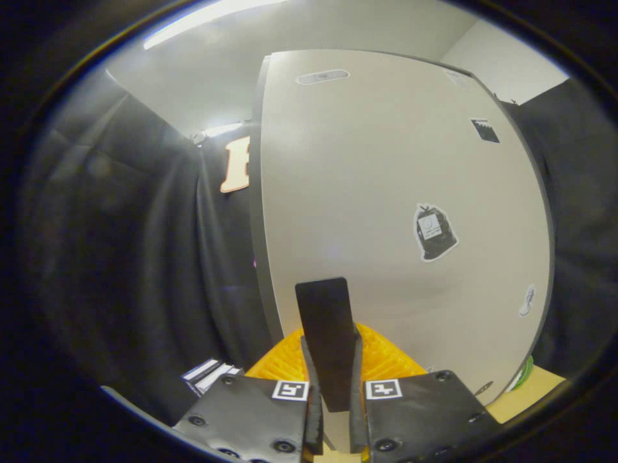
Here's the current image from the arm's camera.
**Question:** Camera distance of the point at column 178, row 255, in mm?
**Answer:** 750

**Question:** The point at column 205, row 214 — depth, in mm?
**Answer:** 899

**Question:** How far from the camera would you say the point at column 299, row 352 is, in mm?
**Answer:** 102

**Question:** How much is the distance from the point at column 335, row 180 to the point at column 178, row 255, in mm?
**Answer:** 831

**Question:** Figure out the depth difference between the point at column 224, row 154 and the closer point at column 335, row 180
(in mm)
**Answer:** 761

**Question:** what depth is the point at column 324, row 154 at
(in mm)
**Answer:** 161

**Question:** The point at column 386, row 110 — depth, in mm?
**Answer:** 161

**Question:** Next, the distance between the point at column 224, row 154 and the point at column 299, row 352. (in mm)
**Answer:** 1050

